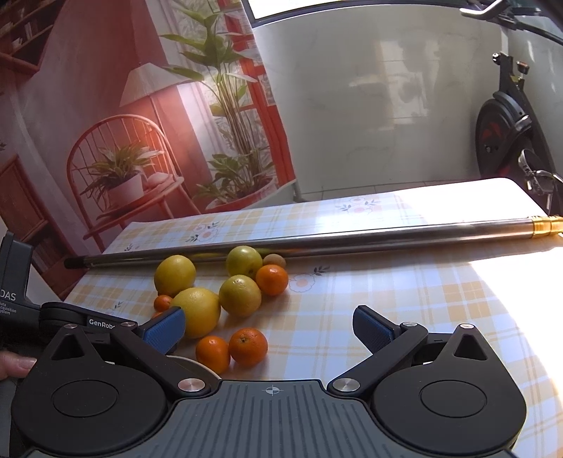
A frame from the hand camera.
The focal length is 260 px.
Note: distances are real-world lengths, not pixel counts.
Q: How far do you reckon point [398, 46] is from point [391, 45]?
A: 1.4 in.
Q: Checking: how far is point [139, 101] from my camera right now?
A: 29.8 in.
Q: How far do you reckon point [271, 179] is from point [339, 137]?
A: 17.5 in.
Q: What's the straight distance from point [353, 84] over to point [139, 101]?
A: 37.9 in.
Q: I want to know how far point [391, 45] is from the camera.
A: 34.3 in.
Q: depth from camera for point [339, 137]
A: 49.0 in.
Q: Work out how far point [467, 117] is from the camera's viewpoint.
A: 37.5 in.
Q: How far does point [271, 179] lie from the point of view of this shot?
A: 46.1 in.
